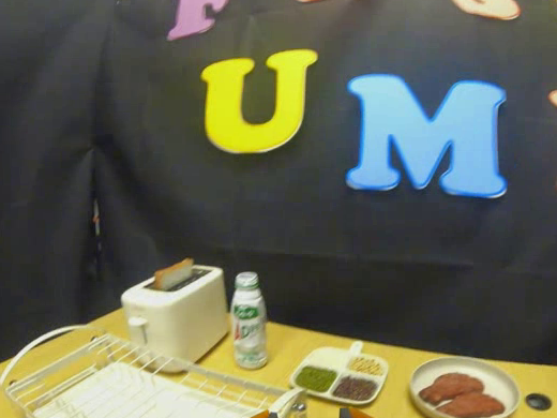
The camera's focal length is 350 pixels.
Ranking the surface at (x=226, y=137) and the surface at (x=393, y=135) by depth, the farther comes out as the surface at (x=226, y=137).
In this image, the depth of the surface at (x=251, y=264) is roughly 87cm.
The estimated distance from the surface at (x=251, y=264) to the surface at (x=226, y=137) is 37cm.
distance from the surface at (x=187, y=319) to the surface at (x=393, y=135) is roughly 59cm
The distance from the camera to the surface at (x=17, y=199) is 82cm.
